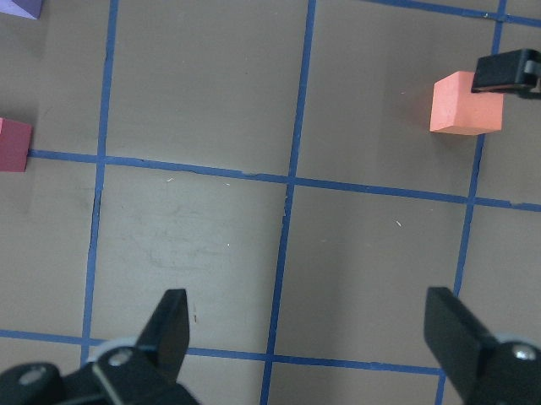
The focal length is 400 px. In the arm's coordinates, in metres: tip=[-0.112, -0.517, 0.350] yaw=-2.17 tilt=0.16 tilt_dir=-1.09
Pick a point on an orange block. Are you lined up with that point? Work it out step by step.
Orange block: pixel (462, 111)
Where the gripper would land: (272, 214)
Offset right in the image ≈ 0.217 m
Offset up in the image ≈ 0.118 m
Image right, in the arm's axes = (cos(yaw), sin(yaw)) = (cos(-2.17), sin(-2.17)) = (-0.564, -0.826)
Image up, in the arm's axes = (-sin(yaw), cos(yaw)) = (0.826, -0.564)
Move = offset right × image right + offset up × image up = 0.217 × (-0.564, -0.826) + 0.118 × (0.826, -0.564) = (-0.025, -0.246) m
New position = tip + move = (-0.112, -0.517) + (-0.025, -0.246) = (-0.137, -0.763) m
Distance to move = √((-0.025)² + (-0.246)²) = 0.247 m
Lined up (within 0.02 m)? 0.247 ≥ 0.02, so no
